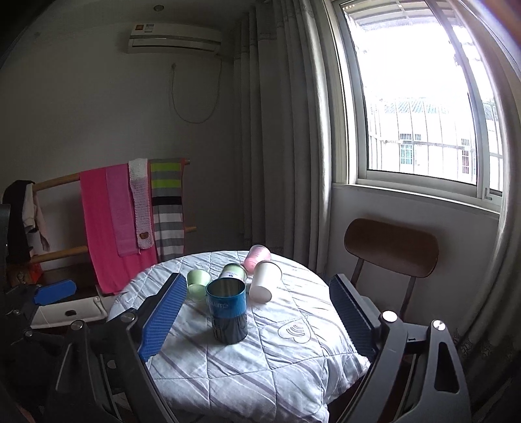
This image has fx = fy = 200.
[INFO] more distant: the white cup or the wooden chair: The wooden chair
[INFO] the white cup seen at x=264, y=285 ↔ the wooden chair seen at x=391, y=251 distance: 58.5 cm
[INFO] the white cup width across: 6.0 cm
